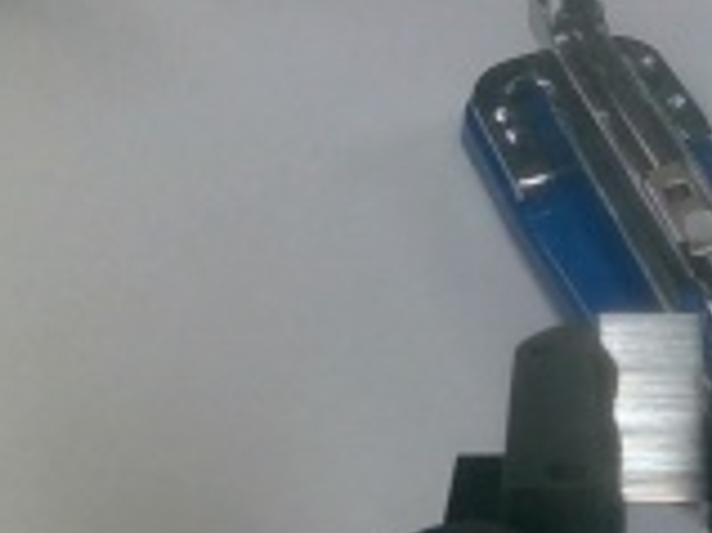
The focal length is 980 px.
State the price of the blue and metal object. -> Can't tell from the photo
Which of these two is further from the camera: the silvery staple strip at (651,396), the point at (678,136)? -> The point at (678,136).
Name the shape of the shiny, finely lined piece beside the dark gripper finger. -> Rectangular
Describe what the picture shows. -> A dark gripper finger is next to a shiny, finely lined silver piece, with a blue and silver metal device lying behind them on a plain pale surface.
